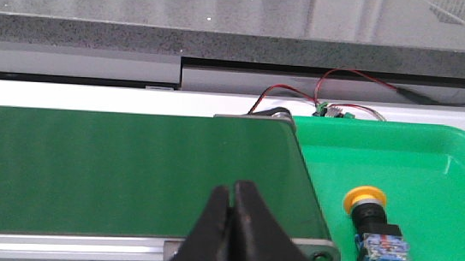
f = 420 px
Quick one: fingertip distance to the green tray @ (442, 180) in inches? Answer: Approximately 16.2 inches.
